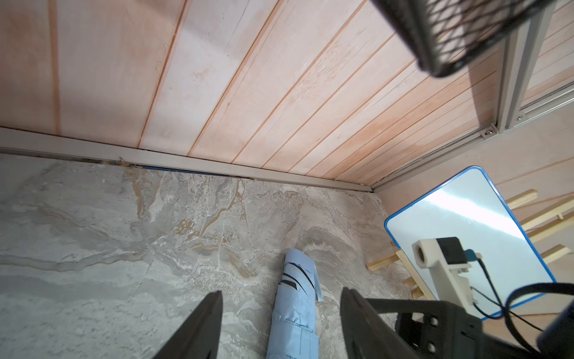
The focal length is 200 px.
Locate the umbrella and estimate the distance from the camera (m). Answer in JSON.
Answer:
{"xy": [295, 310], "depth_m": 0.254}

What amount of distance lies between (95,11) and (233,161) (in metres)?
0.23

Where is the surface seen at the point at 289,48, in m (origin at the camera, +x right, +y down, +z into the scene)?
(0.008, -0.134, 0.211)

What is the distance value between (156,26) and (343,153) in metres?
0.39

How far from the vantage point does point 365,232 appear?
1.795 feet

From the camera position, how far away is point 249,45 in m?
0.20

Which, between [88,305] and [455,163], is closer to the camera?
[88,305]

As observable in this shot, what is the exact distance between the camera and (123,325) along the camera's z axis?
6.80 inches

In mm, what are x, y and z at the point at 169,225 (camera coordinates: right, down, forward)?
(-129, 44, 231)

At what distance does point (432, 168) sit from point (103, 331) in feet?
2.69

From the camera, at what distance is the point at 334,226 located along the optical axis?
1.501ft

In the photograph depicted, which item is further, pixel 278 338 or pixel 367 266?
pixel 367 266

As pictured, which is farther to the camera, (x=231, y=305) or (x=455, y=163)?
(x=455, y=163)

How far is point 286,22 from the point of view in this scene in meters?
0.19

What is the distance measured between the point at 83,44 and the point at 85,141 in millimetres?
106

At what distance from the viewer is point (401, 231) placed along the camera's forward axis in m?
0.43

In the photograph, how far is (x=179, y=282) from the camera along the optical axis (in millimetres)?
213

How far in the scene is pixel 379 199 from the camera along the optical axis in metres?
0.73
